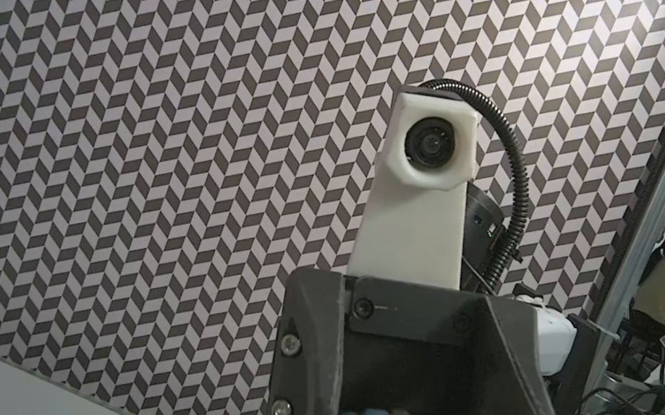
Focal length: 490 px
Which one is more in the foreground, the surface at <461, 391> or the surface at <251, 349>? the surface at <461, 391>
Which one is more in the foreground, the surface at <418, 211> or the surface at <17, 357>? the surface at <418, 211>
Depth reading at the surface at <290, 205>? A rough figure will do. 29 inches
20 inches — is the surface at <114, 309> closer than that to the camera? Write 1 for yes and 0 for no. 0
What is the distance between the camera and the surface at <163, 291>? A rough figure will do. 31 inches
